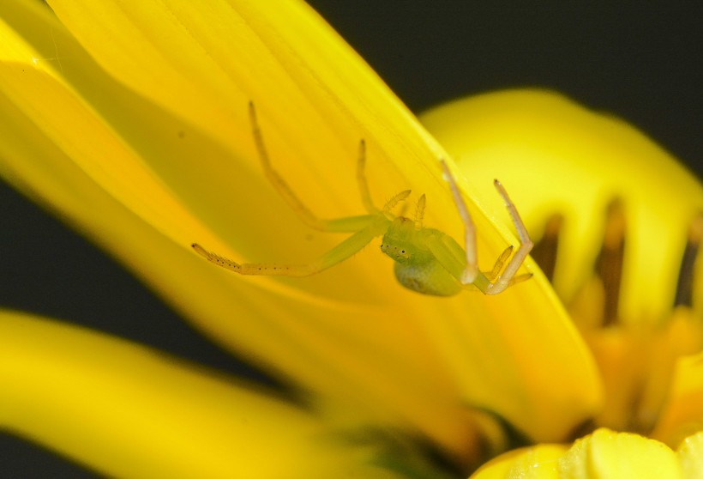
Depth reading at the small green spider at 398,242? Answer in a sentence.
The photo places the small green spider at 398,242 at a depth of 0.055 m.
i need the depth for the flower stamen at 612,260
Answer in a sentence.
The camera sees the flower stamen at 612,260 at a depth of 0.056 m.
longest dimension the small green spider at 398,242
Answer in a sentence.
The length of the small green spider at 398,242 is about 0.011 m.
